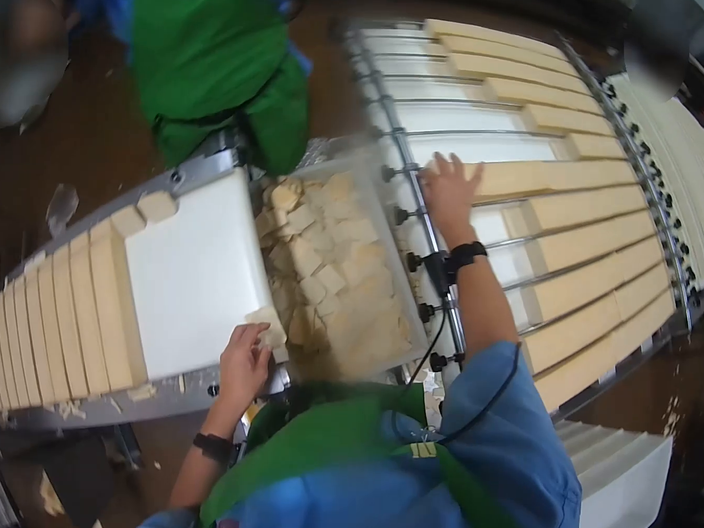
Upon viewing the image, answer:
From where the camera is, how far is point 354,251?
3.210 ft

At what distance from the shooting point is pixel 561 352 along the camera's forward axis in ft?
1.784

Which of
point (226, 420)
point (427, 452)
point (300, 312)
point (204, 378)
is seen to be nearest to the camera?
point (427, 452)

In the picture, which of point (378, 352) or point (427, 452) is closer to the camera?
point (427, 452)

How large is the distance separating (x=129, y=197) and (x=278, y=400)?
0.584 metres

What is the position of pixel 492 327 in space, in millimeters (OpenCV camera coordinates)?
(194, 87, 409)

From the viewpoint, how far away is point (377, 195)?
0.987 m

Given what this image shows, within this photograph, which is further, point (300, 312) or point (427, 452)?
point (300, 312)

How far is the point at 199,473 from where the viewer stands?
0.341 metres

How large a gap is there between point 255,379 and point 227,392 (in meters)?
0.049

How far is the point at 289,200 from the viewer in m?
0.857

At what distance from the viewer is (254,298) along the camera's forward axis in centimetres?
63.3

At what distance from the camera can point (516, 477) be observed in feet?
0.578

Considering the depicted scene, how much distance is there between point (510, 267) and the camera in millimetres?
643

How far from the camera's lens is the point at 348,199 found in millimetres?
1126

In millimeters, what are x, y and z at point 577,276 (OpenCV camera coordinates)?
(507, 26, 596)

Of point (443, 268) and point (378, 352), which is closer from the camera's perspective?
point (443, 268)

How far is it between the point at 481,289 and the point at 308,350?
21.90 inches

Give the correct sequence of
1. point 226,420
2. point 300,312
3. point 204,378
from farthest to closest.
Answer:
point 300,312, point 204,378, point 226,420

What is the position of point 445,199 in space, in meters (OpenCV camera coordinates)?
(0.164, -0.114, 0.544)

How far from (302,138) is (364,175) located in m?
0.252

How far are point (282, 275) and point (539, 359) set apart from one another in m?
0.669

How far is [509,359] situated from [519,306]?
13.93 inches
